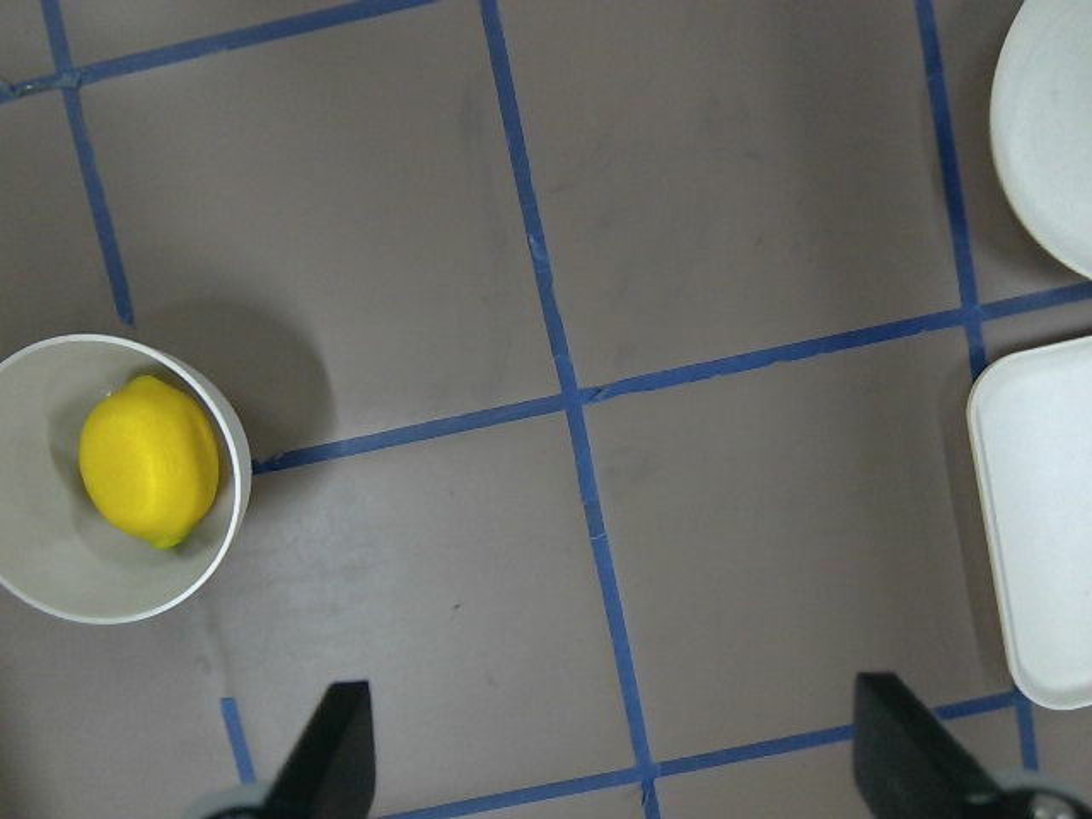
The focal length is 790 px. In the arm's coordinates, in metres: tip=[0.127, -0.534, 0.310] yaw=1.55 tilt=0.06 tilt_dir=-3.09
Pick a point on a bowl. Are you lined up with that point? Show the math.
Bowl: at (50, 579)
Spot straight below the gripper: (573, 476)
Gap right in the picture ≈ -0.286 m
Gap up in the picture ≈ -0.042 m
Picture right, in the arm's axes = (cos(yaw), sin(yaw)) = (cos(1.55), sin(1.55)) = (0.021, 1.000)
Picture up, in the arm's axes = (-sin(yaw), cos(yaw)) = (-1.000, 0.021)
Move = gap right × picture right + gap up × picture up = -0.286 × (0.021, 1.000) + (-0.042) × (-1.000, 0.021) = (0.036, -0.287) m
New position = tip + move = (0.127, -0.534) + (0.036, -0.287) = (0.163, -0.821) m
Length of the move = √(0.036² + (-0.287)²) = 0.289 m
Lined up (within 0.02 m)? 0.289 ≥ 0.02, so no
